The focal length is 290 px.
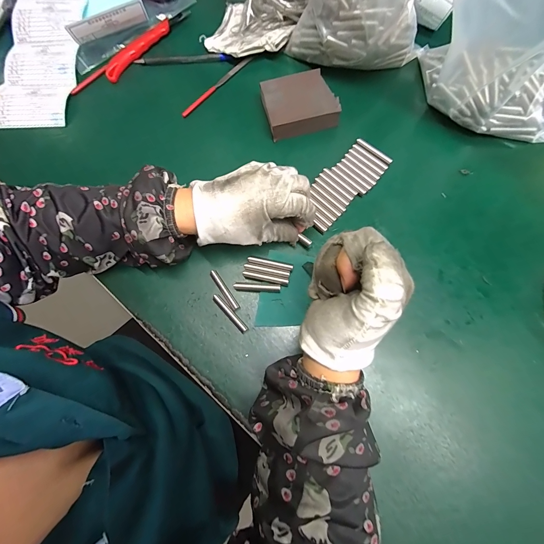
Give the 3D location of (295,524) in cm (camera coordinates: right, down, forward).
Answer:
(1.5, 16.1, 18.3)

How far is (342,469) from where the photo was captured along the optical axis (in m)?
0.185

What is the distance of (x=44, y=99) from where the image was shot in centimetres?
38.7

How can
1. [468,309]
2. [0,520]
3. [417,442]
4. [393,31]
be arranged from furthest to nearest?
[393,31] → [468,309] → [417,442] → [0,520]

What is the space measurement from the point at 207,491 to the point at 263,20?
0.566m

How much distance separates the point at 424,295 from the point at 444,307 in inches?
0.87

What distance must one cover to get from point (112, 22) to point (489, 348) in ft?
1.909

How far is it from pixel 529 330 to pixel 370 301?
0.230 metres

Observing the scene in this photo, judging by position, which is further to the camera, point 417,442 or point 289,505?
point 417,442

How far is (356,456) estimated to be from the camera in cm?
18.9

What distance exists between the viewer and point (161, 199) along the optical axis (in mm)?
256

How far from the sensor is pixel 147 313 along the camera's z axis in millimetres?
294

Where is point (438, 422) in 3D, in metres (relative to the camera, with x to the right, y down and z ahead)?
(0.147, 0.133, 0.253)

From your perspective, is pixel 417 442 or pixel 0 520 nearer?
pixel 0 520

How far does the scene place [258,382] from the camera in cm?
27.1

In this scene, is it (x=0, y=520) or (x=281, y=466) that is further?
(x=281, y=466)

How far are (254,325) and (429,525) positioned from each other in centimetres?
21.6

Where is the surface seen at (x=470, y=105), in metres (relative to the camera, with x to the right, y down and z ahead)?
(0.215, -0.180, 0.310)

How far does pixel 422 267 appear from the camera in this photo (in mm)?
292

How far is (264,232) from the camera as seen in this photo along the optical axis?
0.271 metres

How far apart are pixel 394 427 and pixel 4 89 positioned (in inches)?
24.91

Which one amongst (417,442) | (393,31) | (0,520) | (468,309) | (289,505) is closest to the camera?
(0,520)

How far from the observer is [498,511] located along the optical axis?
23.3cm
